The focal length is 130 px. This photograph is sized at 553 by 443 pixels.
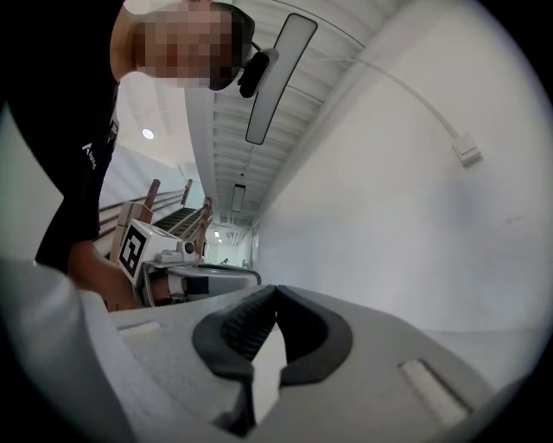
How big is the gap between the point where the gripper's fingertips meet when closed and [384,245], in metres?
0.680

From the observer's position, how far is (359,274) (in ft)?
2.040

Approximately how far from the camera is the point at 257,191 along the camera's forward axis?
3.504 meters

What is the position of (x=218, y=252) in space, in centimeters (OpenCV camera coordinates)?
(-228.3, 129.0, 471.9)

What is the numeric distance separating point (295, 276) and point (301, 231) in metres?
0.484

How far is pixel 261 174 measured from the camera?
9.180ft

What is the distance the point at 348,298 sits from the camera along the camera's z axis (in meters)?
0.645

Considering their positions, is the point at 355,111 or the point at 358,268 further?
the point at 355,111

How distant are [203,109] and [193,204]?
15.899 ft

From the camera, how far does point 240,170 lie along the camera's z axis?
2667 millimetres

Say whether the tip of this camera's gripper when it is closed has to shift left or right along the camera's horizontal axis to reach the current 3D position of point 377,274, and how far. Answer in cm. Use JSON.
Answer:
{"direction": "right", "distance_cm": 50.5}

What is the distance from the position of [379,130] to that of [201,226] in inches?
135.79

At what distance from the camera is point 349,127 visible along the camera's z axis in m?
0.846

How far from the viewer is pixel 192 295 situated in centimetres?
12.4

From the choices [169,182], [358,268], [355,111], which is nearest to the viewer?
[358,268]

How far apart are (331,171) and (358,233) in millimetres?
594

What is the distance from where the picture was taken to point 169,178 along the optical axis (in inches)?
143.19

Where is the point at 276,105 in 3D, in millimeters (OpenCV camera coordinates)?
(-8, -1082, 1012)

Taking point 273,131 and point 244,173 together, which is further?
point 244,173

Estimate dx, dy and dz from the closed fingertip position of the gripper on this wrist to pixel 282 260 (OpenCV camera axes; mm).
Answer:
(79, 510, 1631)

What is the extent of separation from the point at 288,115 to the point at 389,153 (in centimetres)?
153.0

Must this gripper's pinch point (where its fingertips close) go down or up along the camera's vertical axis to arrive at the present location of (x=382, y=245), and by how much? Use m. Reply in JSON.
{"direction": "down", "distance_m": 0.077}

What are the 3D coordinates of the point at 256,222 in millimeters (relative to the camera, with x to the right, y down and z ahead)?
(-687, 124, 4267)

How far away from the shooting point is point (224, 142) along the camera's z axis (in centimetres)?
196.6

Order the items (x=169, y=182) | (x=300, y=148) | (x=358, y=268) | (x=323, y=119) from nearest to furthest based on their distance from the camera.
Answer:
(x=358, y=268), (x=323, y=119), (x=300, y=148), (x=169, y=182)

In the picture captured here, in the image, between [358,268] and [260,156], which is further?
[260,156]

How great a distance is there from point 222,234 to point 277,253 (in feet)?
11.975
